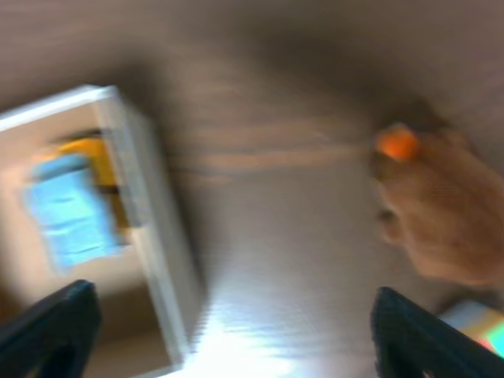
**Question:** in the photo, does the orange pompom have to go down or up to get to the brown plush toy?
**Answer:** down

**Question:** From the gripper, is the orange pompom toward the left or right edge of the image?
**Answer:** right

**Question:** Seen in this image, does the gripper lie left or right of the brown plush toy?
**Answer:** left

